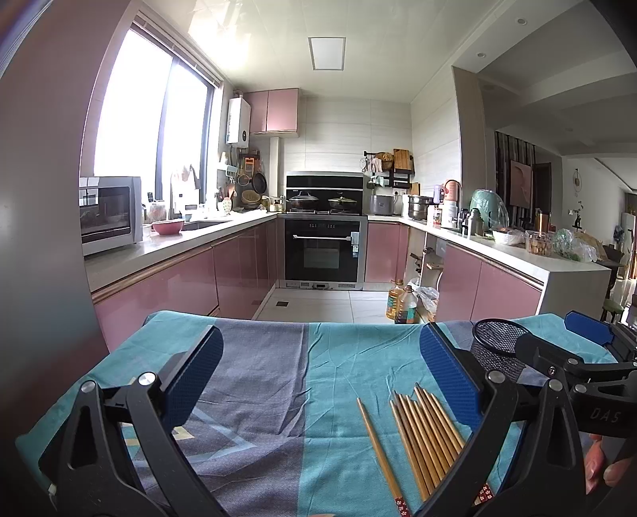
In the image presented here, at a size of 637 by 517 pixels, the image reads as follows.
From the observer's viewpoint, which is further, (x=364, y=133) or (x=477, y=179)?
(x=364, y=133)

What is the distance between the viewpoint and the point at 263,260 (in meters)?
2.10

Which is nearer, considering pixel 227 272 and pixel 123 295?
pixel 123 295

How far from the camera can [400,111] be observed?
2579mm

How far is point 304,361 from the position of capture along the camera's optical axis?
0.34 metres

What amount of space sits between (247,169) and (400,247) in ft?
6.33

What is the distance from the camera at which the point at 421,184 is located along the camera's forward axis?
8.319ft

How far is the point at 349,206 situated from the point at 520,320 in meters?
2.26

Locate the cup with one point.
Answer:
[495,346]

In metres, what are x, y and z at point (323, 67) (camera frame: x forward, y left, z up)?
(1.841, -0.023, 1.840)

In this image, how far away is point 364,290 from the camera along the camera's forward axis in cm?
256.7

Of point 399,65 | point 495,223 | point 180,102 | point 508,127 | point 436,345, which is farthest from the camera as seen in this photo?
point 508,127

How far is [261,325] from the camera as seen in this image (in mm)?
413

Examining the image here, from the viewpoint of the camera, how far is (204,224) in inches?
64.20

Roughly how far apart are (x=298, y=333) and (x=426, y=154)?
2.53 meters

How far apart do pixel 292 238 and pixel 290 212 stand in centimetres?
32.6

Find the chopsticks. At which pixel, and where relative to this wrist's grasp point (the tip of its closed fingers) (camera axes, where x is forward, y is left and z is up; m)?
(427, 434), offset (0.065, -0.116, -0.157)

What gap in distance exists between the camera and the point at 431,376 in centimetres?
29.5

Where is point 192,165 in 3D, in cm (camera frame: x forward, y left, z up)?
(132.4, 81.2, 58.3)
